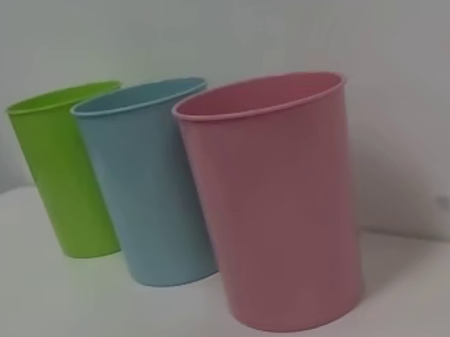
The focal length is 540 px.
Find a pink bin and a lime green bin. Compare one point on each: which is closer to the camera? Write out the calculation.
Pink bin: at (273, 178), depth ≈ 46.3 cm
Lime green bin: at (52, 147), depth ≈ 70.8 cm
Depths: 46.3 < 70.8
Closer: pink bin
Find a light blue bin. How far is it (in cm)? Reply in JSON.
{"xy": [145, 175], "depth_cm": 59.7}
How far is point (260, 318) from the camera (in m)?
0.532
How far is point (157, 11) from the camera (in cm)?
74.7
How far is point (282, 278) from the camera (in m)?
0.504
